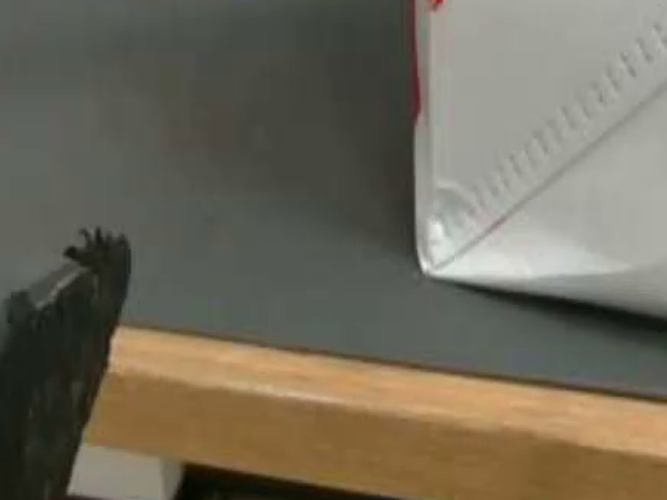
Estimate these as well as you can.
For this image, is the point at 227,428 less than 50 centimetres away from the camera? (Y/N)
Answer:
Y
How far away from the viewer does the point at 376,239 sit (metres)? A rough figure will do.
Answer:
0.30 metres
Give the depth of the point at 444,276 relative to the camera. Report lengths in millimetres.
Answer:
275 millimetres
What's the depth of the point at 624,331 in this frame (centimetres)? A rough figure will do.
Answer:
26 centimetres
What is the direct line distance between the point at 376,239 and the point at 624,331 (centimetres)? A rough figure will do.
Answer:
10 centimetres
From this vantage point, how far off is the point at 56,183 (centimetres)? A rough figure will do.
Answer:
34 centimetres
